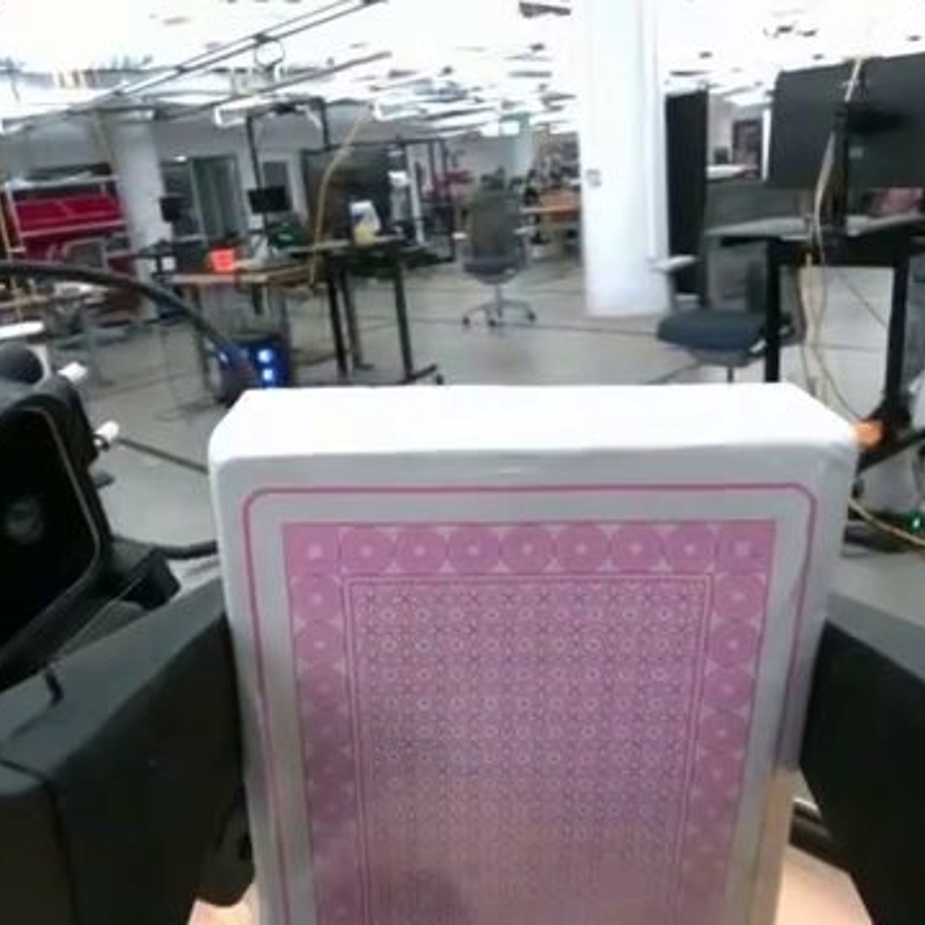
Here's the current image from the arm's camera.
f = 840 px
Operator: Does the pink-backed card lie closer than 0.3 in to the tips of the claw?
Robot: No.
